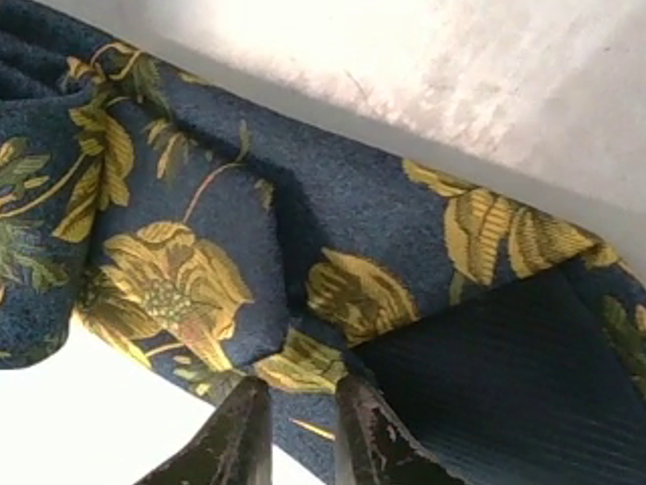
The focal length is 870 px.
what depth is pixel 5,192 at Approximately 13.6 cm.
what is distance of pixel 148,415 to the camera About 18.7 cm.
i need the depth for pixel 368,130 That's 13.4 cm.
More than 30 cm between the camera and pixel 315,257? Nope.
